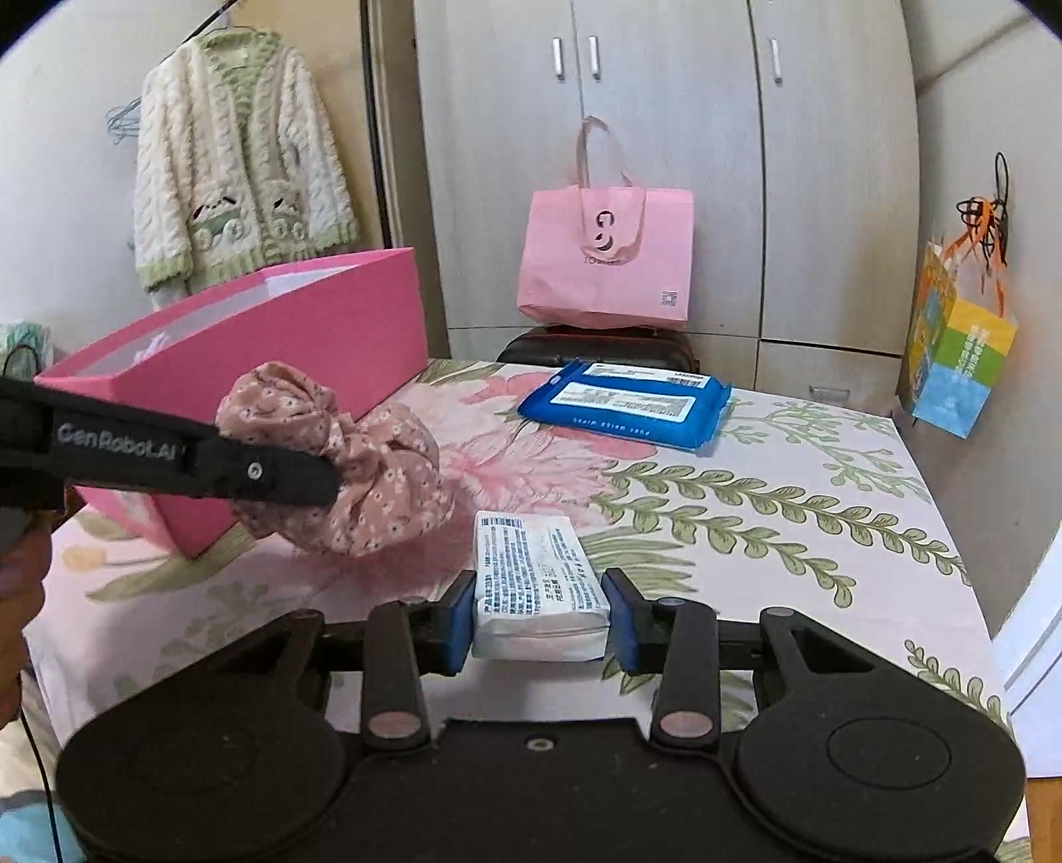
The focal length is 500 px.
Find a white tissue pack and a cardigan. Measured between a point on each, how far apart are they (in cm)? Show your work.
White tissue pack: pixel (537, 584), depth ≈ 12.9 cm
Cardigan: pixel (239, 159), depth ≈ 76.9 cm
Gap in the image plane ≈ 96.1 cm
Depth gap = 76.9 - 12.9 = 64.0 cm
Distance = √(gap in the image plane² + depth gap²) = √(96.1² + 64.0²) = 115.5 cm
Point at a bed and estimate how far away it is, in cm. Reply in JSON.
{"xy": [796, 531], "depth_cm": 21.5}
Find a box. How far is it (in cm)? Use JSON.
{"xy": [299, 345], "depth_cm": 27.6}
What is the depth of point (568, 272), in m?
0.84
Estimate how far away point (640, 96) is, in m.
0.73
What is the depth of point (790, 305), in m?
0.86
